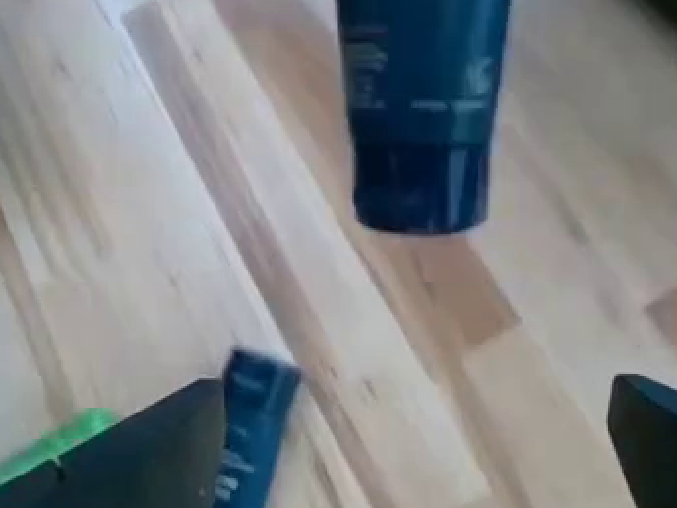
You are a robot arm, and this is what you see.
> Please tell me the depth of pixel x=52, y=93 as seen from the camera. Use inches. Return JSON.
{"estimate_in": 12.6}
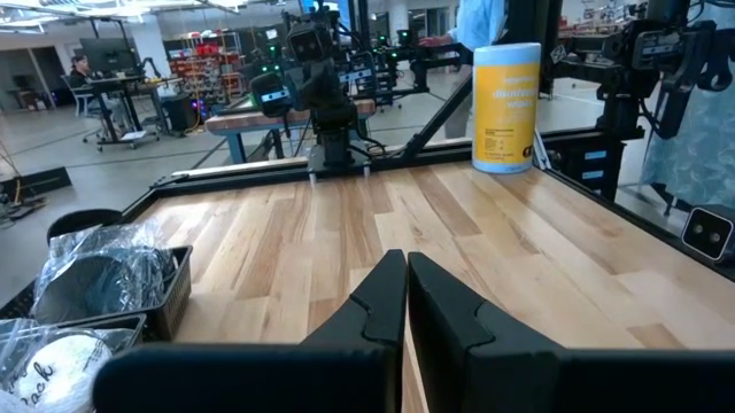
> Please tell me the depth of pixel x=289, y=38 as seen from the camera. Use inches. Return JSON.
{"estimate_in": 21.5}
